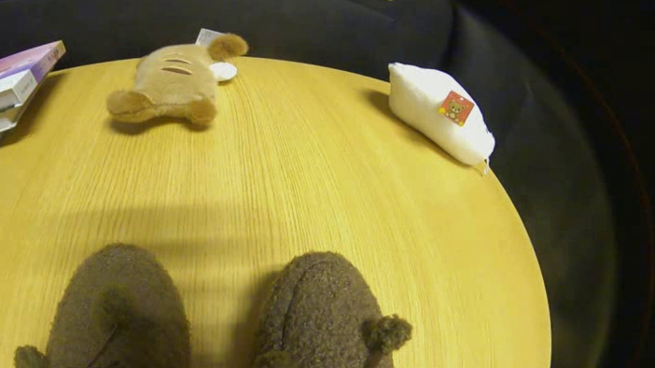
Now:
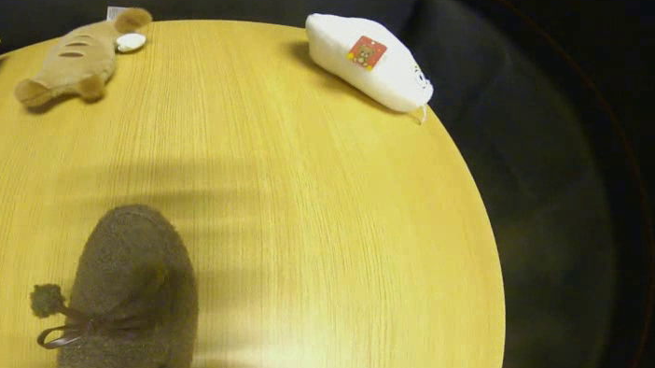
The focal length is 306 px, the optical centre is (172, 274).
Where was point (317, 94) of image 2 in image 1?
[407, 146]
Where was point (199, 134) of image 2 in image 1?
[327, 178]
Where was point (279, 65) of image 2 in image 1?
[366, 114]
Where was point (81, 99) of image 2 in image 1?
[185, 124]
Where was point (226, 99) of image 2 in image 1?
[338, 145]
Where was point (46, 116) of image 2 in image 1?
[140, 138]
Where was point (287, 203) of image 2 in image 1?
[418, 255]
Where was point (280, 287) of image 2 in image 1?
[426, 338]
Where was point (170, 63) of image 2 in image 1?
[268, 101]
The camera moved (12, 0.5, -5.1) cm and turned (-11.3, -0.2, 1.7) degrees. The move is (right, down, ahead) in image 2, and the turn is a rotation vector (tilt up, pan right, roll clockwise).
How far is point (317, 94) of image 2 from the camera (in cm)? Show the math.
Same point in image 1: (407, 146)
Lens distortion: too large to triangulate
Depth by eye ≈ 28.0 cm
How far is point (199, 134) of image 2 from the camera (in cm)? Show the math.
Same point in image 1: (327, 178)
Lens distortion: too large to triangulate
Depth by eye ≈ 27.9 cm
